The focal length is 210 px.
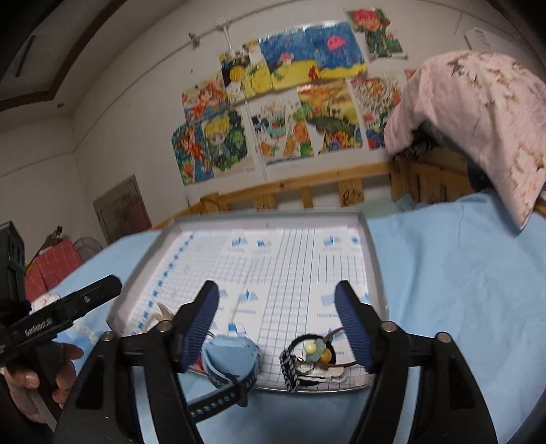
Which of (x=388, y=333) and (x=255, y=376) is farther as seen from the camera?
(x=255, y=376)

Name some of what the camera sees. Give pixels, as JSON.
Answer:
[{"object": "red box", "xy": [51, 266]}]

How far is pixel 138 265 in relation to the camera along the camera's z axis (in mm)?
303

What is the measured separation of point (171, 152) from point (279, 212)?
1.177 metres

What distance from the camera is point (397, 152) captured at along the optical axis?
0.732 meters

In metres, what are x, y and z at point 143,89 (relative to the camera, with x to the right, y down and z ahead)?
(-0.955, -1.023, 1.043)

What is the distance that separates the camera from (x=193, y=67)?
92.5 centimetres

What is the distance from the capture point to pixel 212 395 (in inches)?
3.92

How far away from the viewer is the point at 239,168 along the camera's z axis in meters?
1.121

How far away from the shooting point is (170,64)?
93.5 cm

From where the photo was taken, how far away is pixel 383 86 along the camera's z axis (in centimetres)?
75.9

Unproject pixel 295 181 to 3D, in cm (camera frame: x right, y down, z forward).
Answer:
(10.4, -24.8, 103.6)

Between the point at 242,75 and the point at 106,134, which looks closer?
the point at 242,75

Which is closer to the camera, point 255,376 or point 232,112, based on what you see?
point 255,376

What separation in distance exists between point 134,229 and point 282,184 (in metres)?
1.379

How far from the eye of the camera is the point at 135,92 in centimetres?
106.2

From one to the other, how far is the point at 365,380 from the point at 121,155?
1.915 m

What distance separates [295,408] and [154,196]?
1.571m
